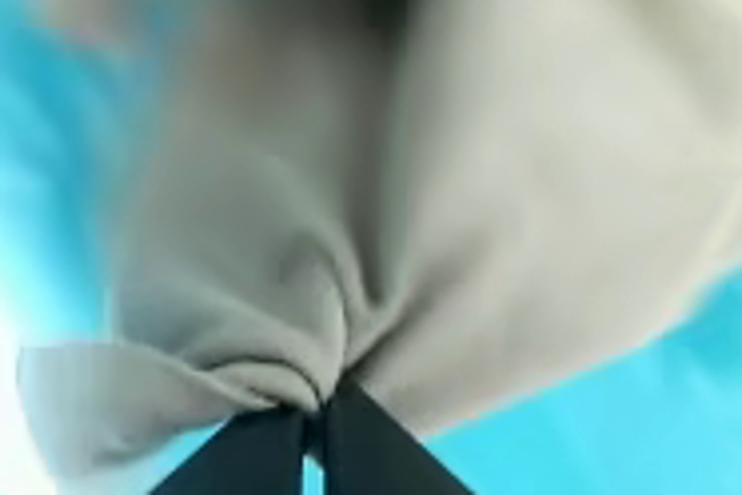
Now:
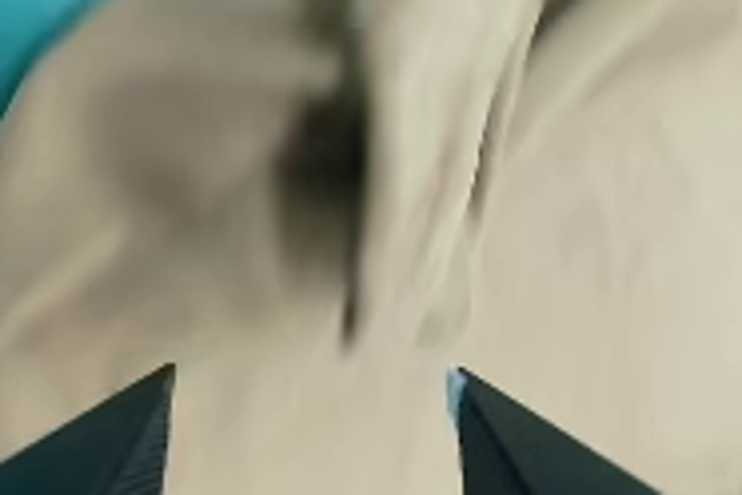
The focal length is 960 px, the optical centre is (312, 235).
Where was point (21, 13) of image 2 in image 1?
out of view
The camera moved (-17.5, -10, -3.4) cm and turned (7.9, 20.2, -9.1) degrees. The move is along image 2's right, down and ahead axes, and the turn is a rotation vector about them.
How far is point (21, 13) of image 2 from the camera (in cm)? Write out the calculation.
Match in image 1: out of view, so can't triangulate
Estimated depth ≈ 27.7 cm
